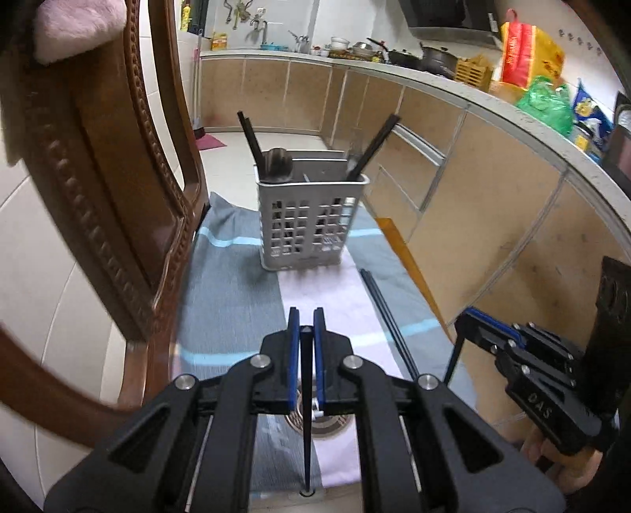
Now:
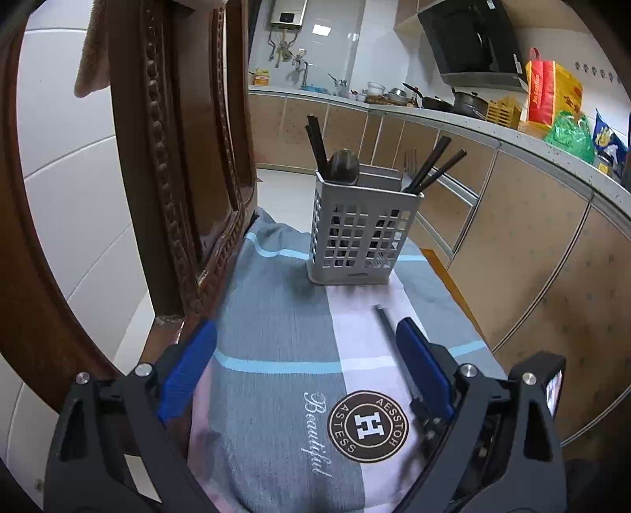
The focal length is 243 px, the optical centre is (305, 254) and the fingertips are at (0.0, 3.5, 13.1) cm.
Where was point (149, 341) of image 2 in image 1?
[125, 368]
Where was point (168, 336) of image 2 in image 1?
[138, 365]
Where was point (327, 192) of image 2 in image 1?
[264, 192]
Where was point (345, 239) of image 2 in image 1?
[288, 230]
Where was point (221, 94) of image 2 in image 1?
[146, 112]
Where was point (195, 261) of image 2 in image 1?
[147, 288]
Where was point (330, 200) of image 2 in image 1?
[267, 198]
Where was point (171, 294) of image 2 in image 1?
[132, 326]
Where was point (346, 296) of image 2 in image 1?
[298, 280]
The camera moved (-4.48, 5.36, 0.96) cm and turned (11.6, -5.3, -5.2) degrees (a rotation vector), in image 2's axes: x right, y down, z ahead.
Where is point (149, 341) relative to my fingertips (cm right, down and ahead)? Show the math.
Match in image 1: (125, 368)
Lens distortion: too large to triangulate
Depth by eye ≈ 13.7 cm
Right of the camera ≈ -11.0 cm
Down from the camera ≈ 6.1 cm
Offset = (right, down, depth) − fingertips = (-11.0, 6.1, 13.7) − (0.0, 3.5, 13.1) = (-11.0, 2.6, 0.6) cm
Between the fingers? no
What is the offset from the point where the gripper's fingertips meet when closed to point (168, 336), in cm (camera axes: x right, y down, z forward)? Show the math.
Match in image 1: (138, 365)
Lens distortion: too large to triangulate
Depth by eye ≈ 14.3 cm
Right of the camera ≈ -9.6 cm
Down from the camera ≈ 5.7 cm
Offset = (right, down, depth) − fingertips = (-9.6, 5.7, 14.3) − (0.0, 3.5, 13.1) = (-9.6, 2.2, 1.2) cm
Between the fingers? no
